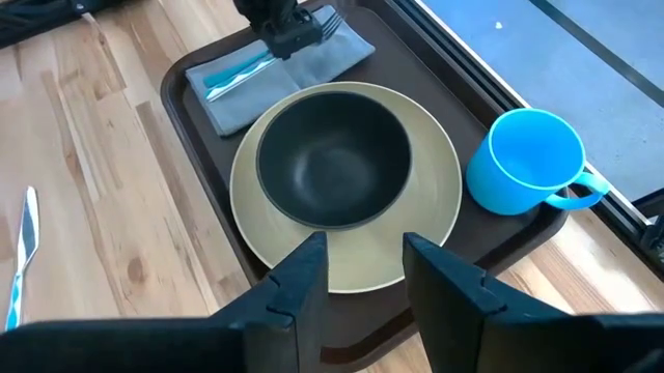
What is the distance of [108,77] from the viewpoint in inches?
19.26

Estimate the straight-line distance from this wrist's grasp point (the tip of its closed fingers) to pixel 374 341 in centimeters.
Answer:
25.3

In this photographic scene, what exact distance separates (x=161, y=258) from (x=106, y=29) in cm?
40.4

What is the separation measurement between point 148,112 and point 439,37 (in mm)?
415

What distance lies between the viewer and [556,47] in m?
1.605

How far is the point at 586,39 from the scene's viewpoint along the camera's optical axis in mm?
1616

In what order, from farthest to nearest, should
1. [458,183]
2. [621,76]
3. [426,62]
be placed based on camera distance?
[621,76] → [426,62] → [458,183]

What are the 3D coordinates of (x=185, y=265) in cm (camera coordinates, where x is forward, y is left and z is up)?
(37.2, 17.1, -8.6)

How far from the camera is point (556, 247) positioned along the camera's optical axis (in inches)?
14.25

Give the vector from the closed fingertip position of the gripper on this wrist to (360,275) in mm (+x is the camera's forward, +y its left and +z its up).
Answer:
(239, -11, -71)

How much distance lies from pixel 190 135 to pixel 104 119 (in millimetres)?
140

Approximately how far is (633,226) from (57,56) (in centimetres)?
79.9

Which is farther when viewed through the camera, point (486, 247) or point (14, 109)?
point (14, 109)

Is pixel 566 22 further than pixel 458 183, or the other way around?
pixel 566 22

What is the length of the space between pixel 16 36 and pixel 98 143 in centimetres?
26.7

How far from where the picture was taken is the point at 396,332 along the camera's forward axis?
0.322m

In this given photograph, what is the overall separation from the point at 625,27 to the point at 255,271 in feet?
7.046

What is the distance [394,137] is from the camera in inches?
13.42

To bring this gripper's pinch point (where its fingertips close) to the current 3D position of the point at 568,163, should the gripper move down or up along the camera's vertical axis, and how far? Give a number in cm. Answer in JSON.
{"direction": "up", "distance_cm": 4.3}

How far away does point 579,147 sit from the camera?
0.306 meters

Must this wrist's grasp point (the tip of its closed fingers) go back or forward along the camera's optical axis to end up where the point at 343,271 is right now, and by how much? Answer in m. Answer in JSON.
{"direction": "forward", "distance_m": 0.242}

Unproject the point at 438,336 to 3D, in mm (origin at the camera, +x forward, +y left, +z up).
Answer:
(78, -23, -35)

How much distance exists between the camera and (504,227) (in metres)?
0.369

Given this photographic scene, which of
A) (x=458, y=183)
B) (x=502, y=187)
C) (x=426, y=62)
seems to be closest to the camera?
(x=502, y=187)

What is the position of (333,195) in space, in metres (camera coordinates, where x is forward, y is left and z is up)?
(0.370, 0.006, -0.007)

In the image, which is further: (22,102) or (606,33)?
(606,33)

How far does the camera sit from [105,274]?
0.372m
